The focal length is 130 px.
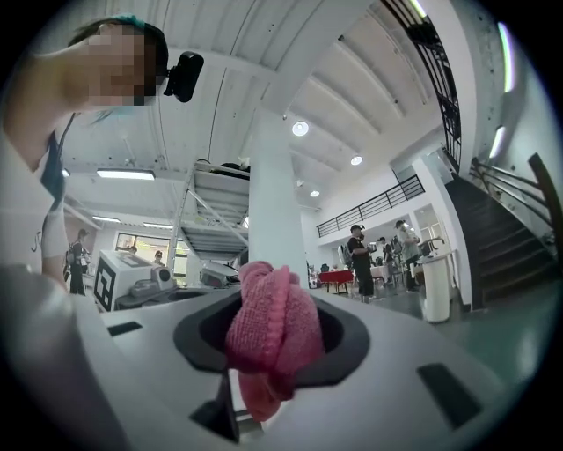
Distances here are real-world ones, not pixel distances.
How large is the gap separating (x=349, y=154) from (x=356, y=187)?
1.638m

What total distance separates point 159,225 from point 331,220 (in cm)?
796.2

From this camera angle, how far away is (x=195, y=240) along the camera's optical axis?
3.514ft

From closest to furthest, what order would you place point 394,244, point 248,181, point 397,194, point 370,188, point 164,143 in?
point 248,181, point 164,143, point 394,244, point 397,194, point 370,188

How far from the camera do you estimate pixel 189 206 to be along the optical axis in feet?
10.480

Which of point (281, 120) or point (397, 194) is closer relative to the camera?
point (281, 120)

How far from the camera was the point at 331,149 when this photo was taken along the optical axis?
5.284 meters

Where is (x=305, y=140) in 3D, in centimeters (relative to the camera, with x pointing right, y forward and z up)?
(115.7, 485.6, 345.8)

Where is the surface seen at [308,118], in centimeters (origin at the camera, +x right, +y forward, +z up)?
(113.8, 406.8, 391.9)

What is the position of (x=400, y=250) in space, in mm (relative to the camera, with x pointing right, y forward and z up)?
(2859, 2404, -597)

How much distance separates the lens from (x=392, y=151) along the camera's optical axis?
4.234 m

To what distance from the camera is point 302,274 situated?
0.665 m

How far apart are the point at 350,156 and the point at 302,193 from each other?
3.225 m

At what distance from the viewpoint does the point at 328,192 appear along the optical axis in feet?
24.590

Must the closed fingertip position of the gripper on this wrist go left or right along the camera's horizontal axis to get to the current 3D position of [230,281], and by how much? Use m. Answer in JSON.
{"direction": "left", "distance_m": 0.405}

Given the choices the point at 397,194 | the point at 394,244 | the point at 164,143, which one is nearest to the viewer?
the point at 164,143

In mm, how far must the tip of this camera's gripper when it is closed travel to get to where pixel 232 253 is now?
1709

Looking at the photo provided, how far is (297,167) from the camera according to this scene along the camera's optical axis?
6212 millimetres

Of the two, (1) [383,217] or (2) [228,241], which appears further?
(1) [383,217]

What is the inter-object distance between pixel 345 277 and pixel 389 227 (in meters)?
3.494

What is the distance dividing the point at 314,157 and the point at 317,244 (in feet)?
15.281

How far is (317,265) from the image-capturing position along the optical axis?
6.911 meters

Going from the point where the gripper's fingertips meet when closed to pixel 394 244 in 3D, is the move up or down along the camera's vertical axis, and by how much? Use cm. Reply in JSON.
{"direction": "down", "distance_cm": 41.5}

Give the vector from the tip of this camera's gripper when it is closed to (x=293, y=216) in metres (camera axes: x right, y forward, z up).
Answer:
(0.099, 0.653, 0.103)

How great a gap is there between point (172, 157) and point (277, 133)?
1.858m

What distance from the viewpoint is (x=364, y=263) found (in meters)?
2.154

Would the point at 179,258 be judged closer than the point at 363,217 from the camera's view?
Yes
